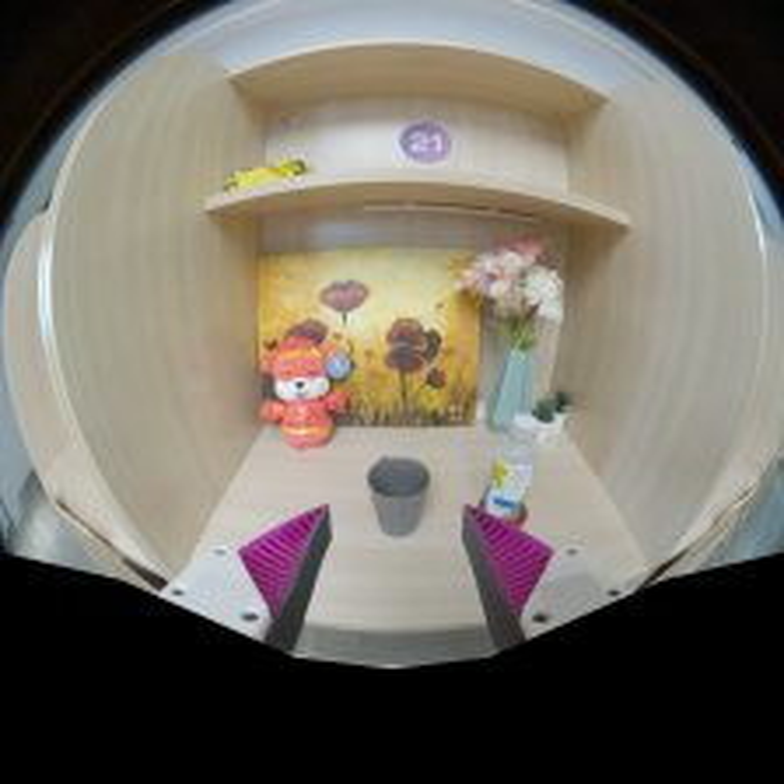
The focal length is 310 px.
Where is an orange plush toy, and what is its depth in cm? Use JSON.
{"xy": [302, 369], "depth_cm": 57.8}
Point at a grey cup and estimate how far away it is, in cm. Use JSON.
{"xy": [397, 484], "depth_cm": 46.2}
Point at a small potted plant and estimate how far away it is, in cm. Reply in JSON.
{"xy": [544, 411], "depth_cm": 61.8}
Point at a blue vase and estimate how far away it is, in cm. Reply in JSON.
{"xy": [512, 393], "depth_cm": 61.7}
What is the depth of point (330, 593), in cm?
34.0
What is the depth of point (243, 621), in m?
0.057
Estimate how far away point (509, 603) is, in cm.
7.2
